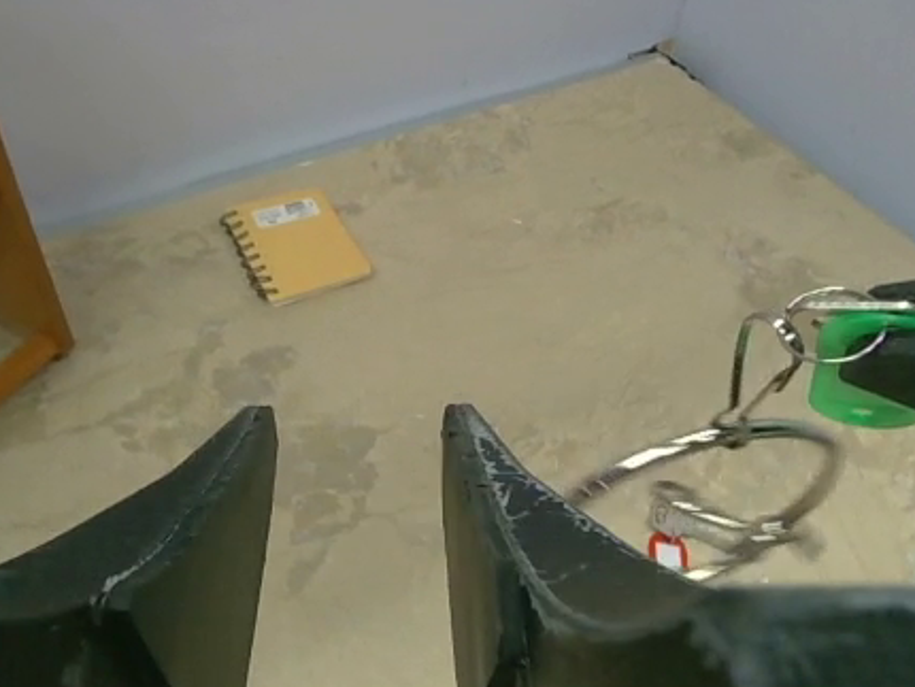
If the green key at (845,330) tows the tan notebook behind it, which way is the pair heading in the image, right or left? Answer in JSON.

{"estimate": "right"}

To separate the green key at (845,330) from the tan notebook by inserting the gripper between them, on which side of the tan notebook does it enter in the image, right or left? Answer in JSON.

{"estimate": "right"}

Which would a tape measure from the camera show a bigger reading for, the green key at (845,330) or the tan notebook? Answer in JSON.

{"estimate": "the tan notebook"}

